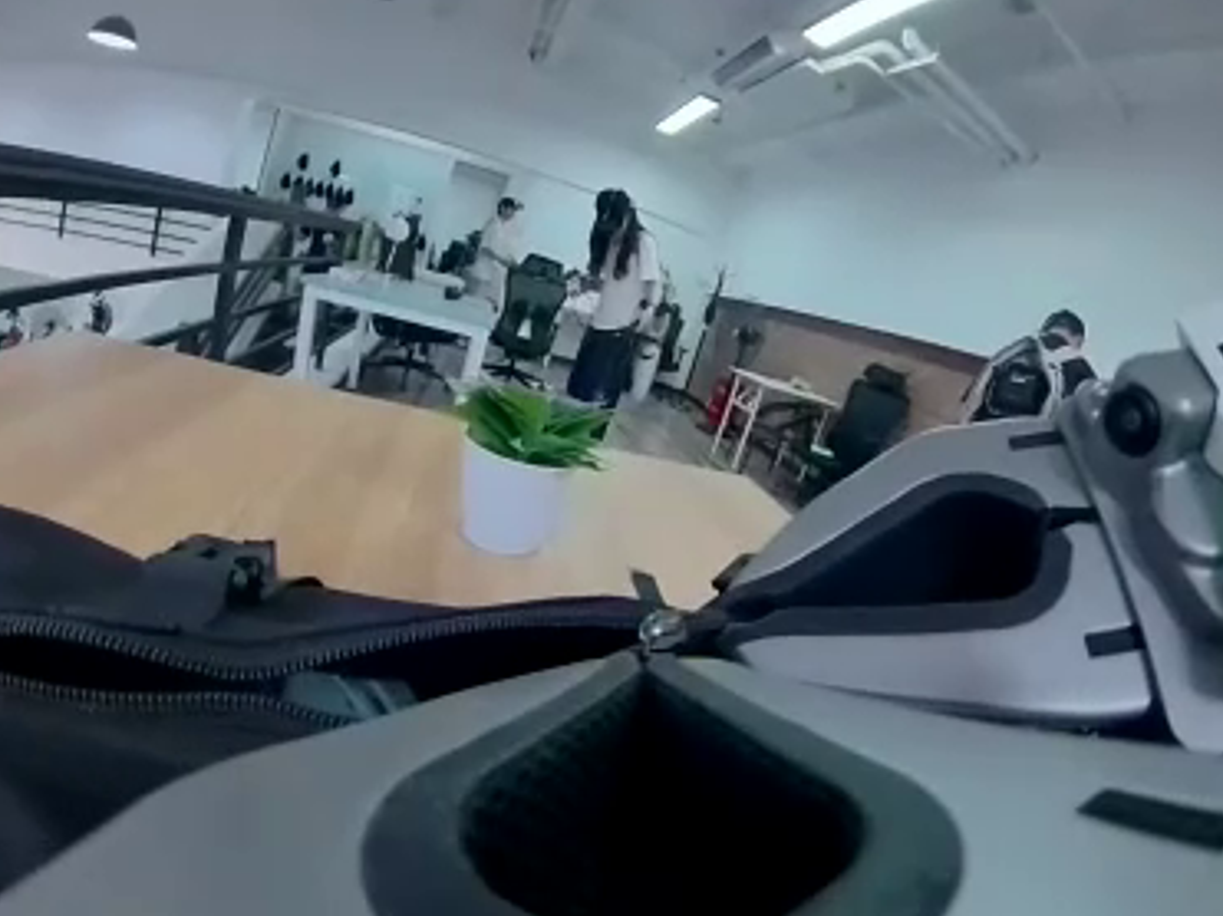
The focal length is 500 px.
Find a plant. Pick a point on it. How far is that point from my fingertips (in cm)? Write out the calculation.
Where the fingertips would meet: at (664, 646), depth ~ 11.0 cm
Plant: at (532, 426), depth ~ 41.1 cm
Forward = object depth - fingertip depth = 41.1 - 11.0 = 30.1 cm
Right of the fingertips ~ -9.0 cm
Down from the fingertips ~ -4.6 cm
Straight-line distance = sqrt(forward**2 + right**2 + down**2) = sqrt(30.1**2 + (-9.0)**2 + (-4.6)**2) = 31.8 cm
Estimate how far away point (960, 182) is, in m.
2.95
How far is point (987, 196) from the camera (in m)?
2.76
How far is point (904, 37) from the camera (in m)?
2.00
